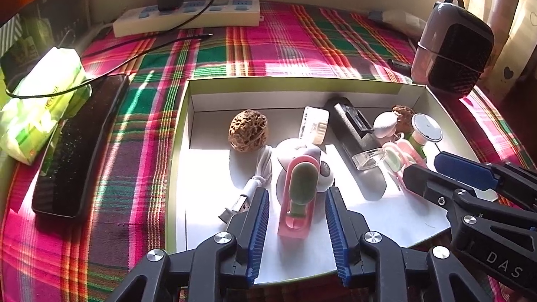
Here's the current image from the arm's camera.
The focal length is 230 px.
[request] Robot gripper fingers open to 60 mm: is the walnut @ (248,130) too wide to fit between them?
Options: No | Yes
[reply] No
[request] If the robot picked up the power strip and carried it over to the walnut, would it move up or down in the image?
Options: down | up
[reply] down
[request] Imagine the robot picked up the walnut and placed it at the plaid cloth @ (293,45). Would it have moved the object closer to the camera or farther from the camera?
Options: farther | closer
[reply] farther
